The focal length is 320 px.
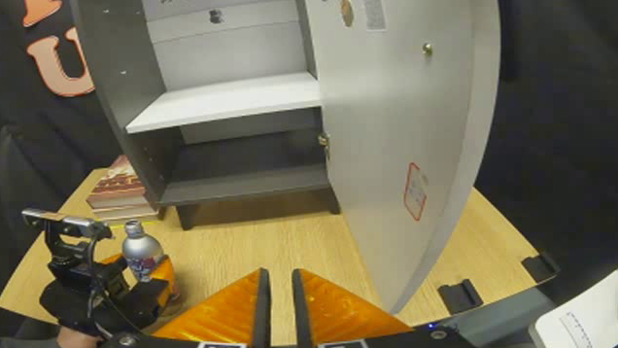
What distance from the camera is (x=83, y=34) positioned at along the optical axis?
0.304 m

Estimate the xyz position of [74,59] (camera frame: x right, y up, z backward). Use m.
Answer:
(-0.650, 0.356, -0.622)

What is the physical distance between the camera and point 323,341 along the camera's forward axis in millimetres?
80

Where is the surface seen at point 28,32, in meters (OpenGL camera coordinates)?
(-0.782, 0.444, -0.503)

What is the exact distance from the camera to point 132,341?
63 mm

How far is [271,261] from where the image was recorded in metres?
0.512

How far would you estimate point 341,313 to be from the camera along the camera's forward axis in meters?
0.098

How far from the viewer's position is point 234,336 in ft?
0.260

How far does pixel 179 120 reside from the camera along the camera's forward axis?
46.0cm

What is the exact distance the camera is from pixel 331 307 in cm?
10.2

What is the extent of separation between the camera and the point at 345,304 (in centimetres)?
10.4

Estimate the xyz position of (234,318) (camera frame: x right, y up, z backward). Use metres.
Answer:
(-0.023, -0.055, -0.091)
